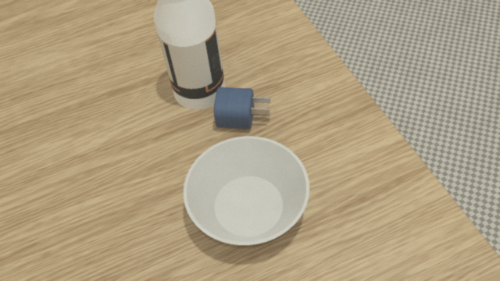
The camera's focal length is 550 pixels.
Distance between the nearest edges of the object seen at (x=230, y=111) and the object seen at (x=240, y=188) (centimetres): 3
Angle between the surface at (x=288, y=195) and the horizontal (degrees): 56
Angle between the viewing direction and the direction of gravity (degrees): 36
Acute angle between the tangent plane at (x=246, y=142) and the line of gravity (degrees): 32
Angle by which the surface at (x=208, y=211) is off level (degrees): 56
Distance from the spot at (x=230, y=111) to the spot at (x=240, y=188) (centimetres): 7
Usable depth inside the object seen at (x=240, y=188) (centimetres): 3
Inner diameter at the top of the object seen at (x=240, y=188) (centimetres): 9
